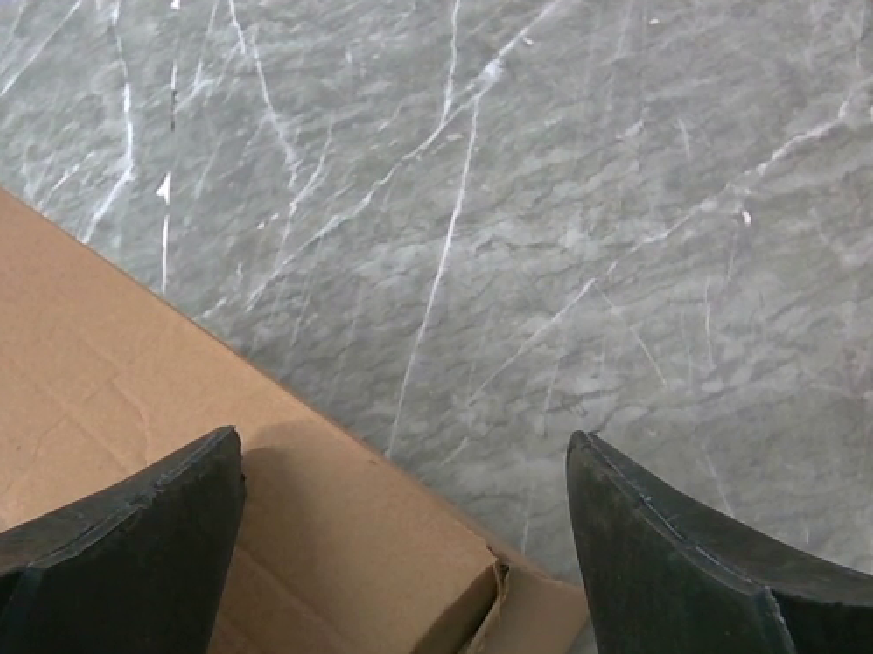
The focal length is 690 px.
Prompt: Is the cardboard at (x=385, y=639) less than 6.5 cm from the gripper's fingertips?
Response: Yes

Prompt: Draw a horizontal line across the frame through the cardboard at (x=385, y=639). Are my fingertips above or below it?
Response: Above

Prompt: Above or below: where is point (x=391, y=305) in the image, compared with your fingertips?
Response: Above

